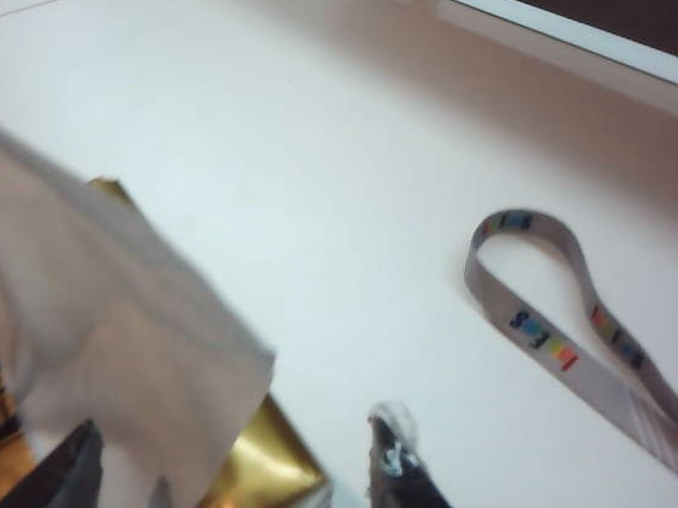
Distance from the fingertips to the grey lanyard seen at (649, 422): 17.2 cm.
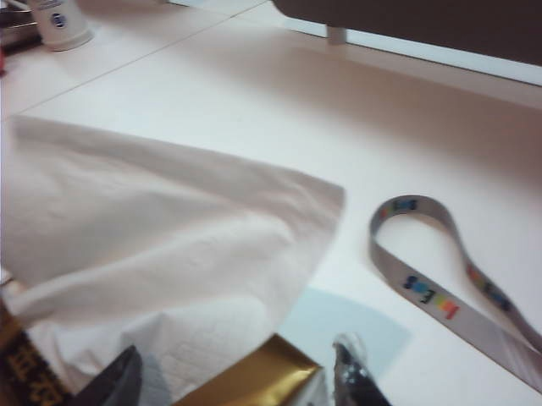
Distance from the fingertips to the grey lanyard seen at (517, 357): 13.9 cm.
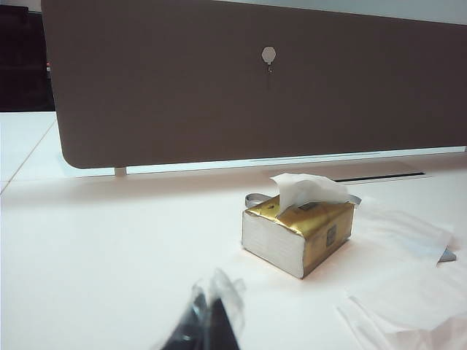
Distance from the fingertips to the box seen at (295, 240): 30.9 cm.
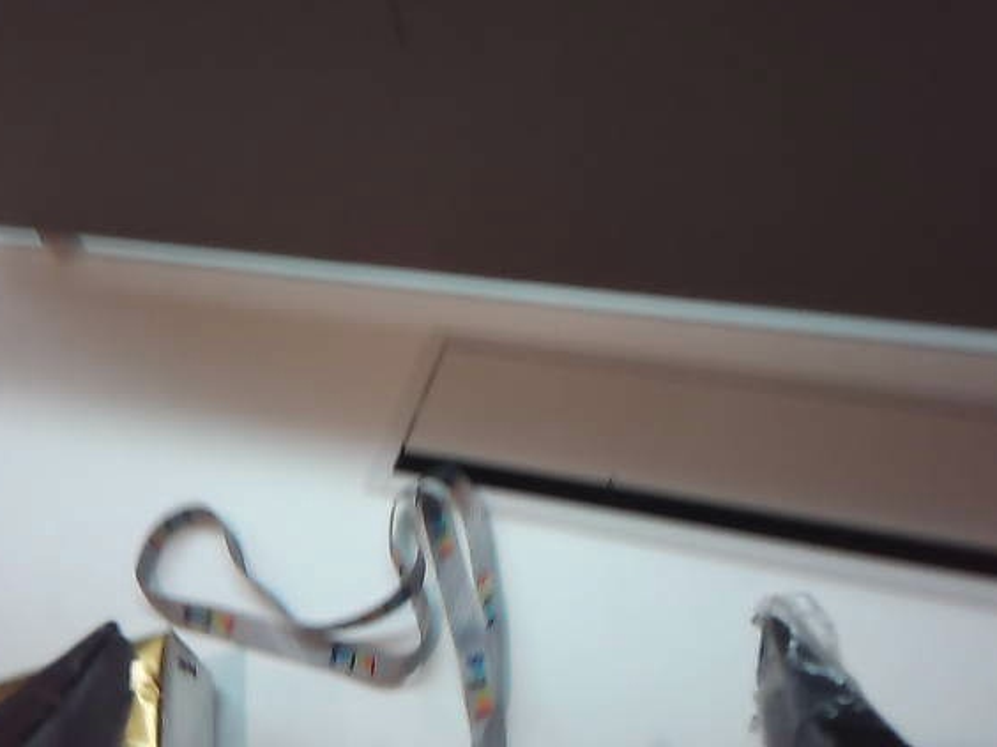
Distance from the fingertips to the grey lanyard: 32.7 cm.
